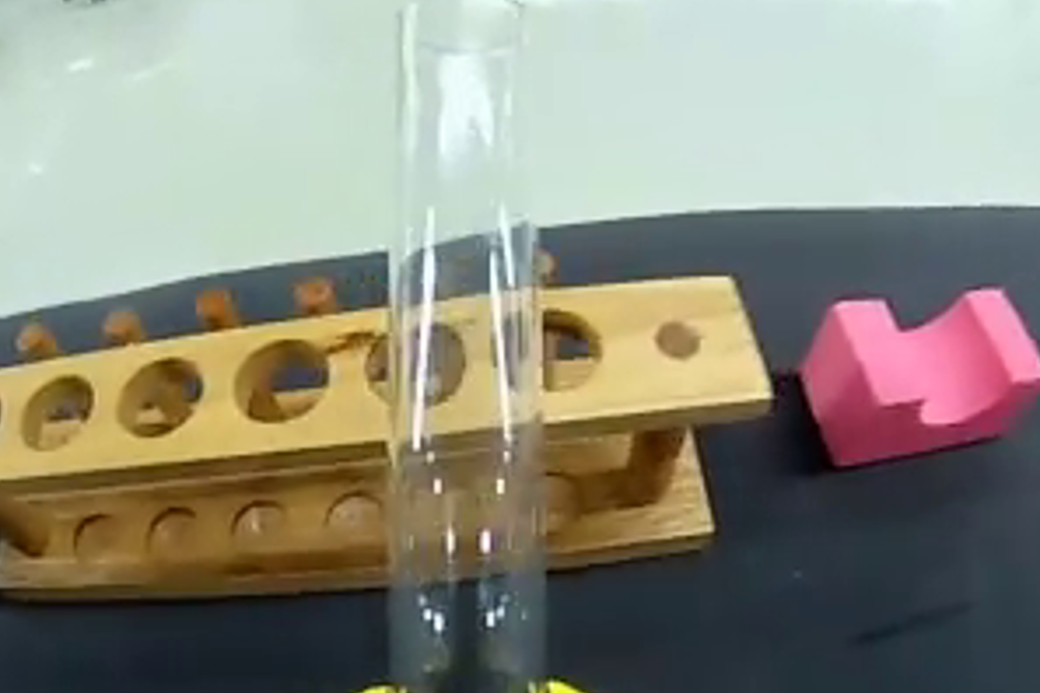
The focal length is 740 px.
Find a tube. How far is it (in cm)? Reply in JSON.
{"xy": [467, 495], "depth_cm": 9.6}
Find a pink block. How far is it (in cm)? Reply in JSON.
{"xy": [894, 390], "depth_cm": 20.4}
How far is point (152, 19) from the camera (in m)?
2.21
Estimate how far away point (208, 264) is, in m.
1.48
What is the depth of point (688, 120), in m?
1.67
